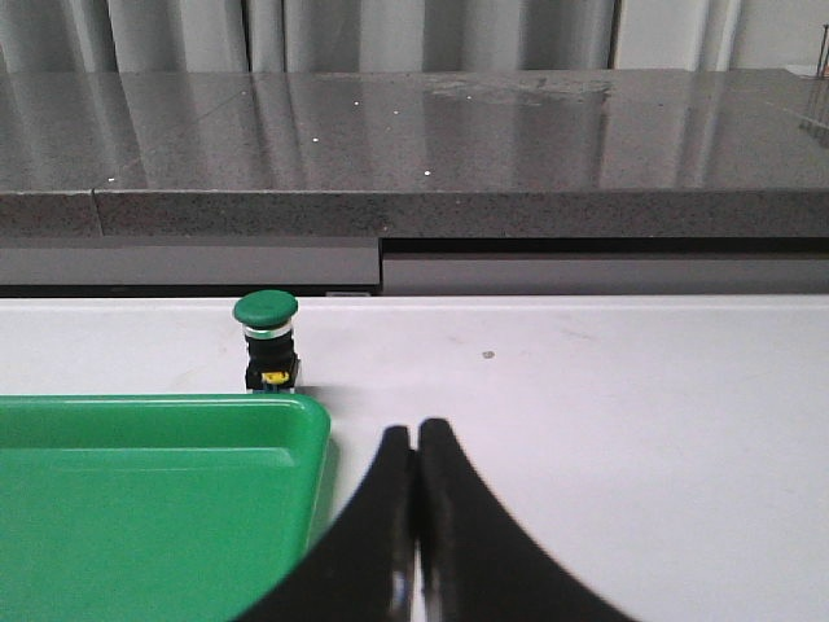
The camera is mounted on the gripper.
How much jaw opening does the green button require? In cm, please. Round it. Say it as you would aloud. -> Four centimetres.
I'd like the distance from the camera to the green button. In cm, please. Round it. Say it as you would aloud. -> Thirty-eight centimetres.
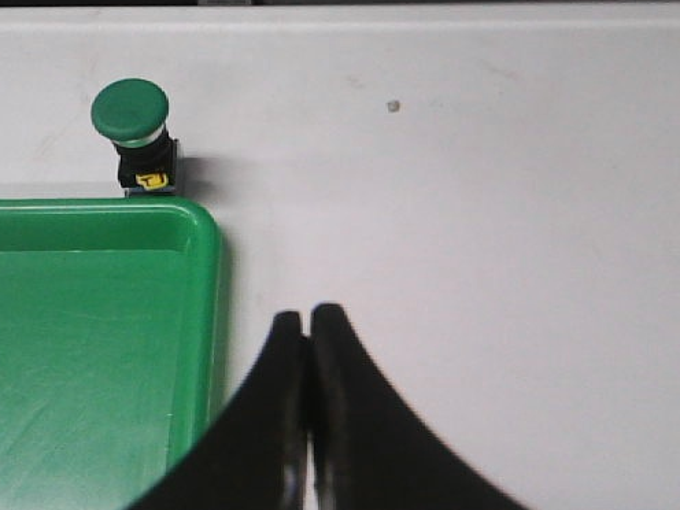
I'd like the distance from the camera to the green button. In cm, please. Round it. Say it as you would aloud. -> Thirty-four centimetres.
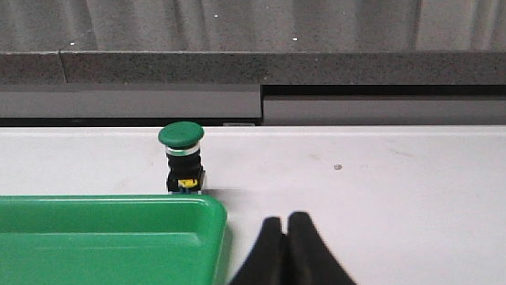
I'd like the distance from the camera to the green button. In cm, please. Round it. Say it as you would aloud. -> Thirty-eight centimetres.
